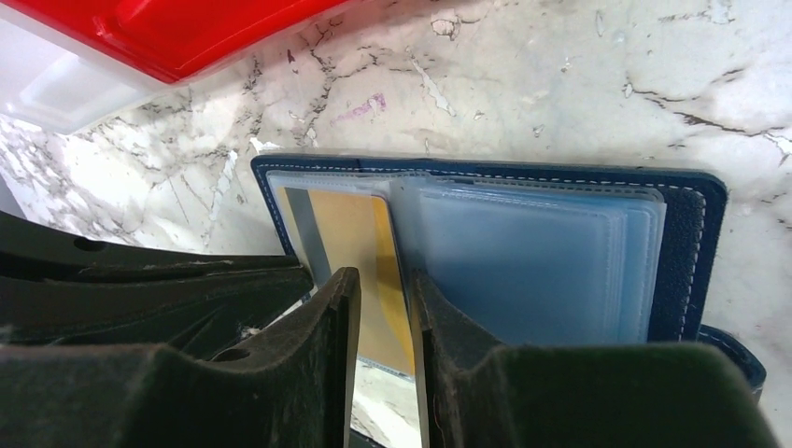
Identify whether the gold credit card is left or right of the gripper in the image.
1) right 2) left
Answer:
2
How far to go forward till I'm level with the gold credit card in inches?
Answer:
0.8 inches.
